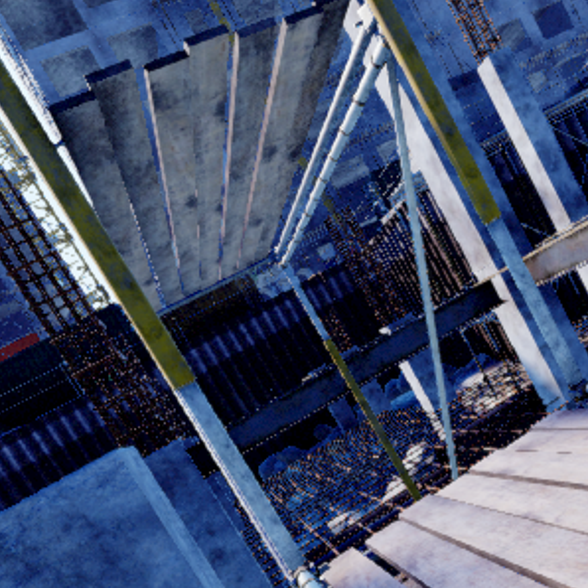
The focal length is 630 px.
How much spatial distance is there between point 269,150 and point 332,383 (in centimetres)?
419

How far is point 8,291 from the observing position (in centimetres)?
6140

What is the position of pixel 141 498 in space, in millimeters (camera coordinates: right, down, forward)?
(-511, 705, 2184)

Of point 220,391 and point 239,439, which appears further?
point 220,391

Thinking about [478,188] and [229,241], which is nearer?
[478,188]

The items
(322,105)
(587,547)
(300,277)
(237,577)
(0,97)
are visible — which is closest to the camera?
(587,547)

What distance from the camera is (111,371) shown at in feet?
23.6

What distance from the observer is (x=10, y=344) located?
198 ft

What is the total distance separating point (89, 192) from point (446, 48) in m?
48.2

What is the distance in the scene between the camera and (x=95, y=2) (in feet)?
159

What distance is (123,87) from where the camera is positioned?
275cm

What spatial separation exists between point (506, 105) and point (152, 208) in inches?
489

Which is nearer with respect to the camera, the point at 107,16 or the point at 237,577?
the point at 237,577

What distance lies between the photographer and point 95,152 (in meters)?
3.02

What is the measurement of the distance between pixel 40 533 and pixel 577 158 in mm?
20347

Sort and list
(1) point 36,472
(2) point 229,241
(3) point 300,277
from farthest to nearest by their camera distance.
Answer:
(3) point 300,277
(1) point 36,472
(2) point 229,241

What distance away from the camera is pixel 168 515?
2441mm

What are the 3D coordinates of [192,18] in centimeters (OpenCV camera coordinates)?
(-585, -1700, 4701)

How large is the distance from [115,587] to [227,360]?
22.7 m

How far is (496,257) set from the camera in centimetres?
801

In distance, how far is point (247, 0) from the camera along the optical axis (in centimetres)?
4808

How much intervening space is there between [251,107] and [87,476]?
2.00 m

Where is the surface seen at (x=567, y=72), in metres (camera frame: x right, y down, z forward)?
(22.17, -17.51, 51.95)
